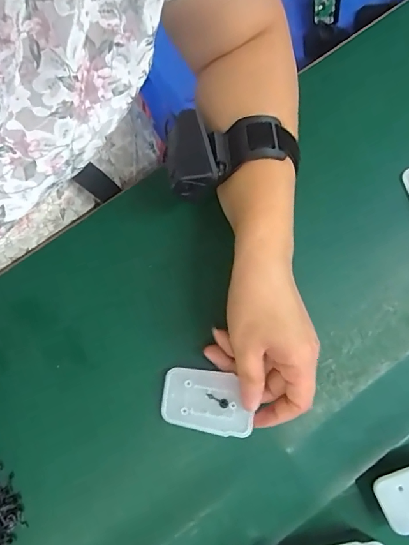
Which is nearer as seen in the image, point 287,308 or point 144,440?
point 287,308

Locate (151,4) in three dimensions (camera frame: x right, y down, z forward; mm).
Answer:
(-30, -148, 236)

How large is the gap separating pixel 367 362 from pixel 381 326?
3.2 cm

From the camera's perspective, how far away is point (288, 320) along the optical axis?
27.4 centimetres

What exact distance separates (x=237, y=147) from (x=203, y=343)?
15.1 centimetres

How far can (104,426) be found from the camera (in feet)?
1.054

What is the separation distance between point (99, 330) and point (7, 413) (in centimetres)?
9.6

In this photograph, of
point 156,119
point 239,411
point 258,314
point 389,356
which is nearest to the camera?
point 258,314

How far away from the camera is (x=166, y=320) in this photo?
34.6 cm

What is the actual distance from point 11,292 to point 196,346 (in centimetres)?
16.2

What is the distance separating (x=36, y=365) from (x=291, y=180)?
245 millimetres

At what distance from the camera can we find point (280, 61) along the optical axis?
1.066 ft

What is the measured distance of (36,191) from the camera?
274mm

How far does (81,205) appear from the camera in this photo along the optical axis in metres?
0.393

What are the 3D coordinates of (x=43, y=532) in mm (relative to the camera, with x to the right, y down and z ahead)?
(-121, 195, 298)

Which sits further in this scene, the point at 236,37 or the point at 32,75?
the point at 236,37

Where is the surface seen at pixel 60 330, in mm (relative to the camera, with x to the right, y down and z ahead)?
(-121, 49, 342)

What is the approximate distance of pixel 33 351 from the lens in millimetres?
333

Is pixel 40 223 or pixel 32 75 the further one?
pixel 40 223

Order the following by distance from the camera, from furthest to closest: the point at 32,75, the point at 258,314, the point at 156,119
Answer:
the point at 156,119 → the point at 258,314 → the point at 32,75

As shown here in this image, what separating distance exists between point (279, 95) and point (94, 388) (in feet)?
0.883

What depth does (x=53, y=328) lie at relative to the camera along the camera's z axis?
0.341 meters

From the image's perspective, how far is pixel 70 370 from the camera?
33.3cm
